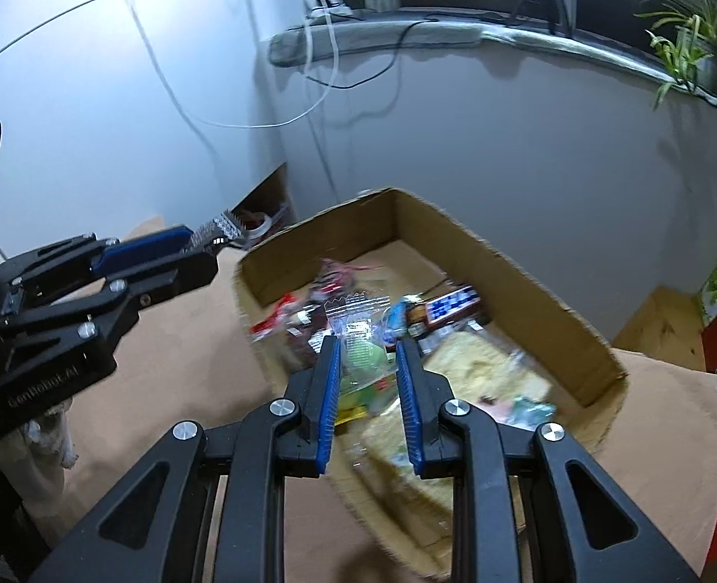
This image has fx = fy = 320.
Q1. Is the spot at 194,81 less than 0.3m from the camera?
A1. No.

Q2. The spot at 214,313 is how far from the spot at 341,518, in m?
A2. Around 0.218m.

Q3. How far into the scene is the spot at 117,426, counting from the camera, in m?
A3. Depth: 0.220m.

